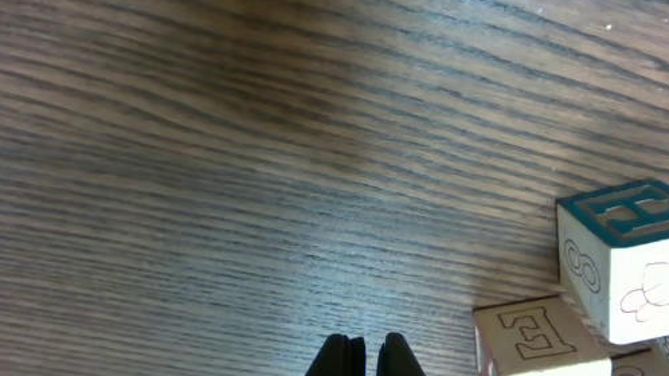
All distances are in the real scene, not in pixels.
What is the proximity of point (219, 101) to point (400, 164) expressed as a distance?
0.171 feet

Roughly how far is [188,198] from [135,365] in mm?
70

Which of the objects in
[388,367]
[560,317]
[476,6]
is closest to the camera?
[388,367]

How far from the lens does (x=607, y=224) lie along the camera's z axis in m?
0.109

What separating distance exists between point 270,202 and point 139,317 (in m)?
0.062

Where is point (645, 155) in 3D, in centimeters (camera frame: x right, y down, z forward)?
(9.0, -1.0, 12.2)

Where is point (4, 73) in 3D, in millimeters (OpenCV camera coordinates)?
(-84, -29, 116)

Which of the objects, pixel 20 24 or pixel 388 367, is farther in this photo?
pixel 20 24

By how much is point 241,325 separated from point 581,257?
0.107m

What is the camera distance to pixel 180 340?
0.486 feet

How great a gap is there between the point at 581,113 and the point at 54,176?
148 mm

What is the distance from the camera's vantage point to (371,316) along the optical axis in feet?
0.472

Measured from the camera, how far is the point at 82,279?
0.139 meters

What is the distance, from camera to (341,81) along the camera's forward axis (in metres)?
0.115

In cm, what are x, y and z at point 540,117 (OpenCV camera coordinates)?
(5.7, -1.9, 11.8)

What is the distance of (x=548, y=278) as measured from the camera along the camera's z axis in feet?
0.452

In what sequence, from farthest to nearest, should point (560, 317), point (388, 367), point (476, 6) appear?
point (560, 317) → point (476, 6) → point (388, 367)

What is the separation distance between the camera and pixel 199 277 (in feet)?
0.455

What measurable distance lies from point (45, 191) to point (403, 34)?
109mm

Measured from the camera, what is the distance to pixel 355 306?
0.142m

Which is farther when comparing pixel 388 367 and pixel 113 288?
pixel 113 288

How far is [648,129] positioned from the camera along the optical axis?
0.390ft

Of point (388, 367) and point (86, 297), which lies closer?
point (388, 367)
